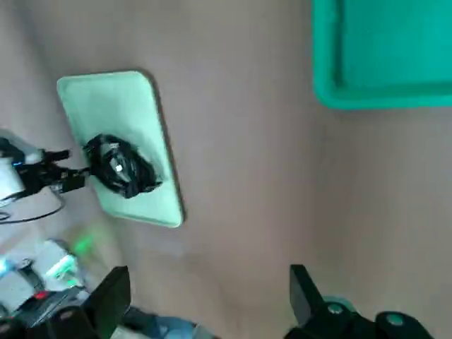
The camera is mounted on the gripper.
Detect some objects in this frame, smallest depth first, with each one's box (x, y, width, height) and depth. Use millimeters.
- light green tray: [313, 0, 139, 109], 371 mm
- light green tray: [57, 71, 126, 156], 582 mm

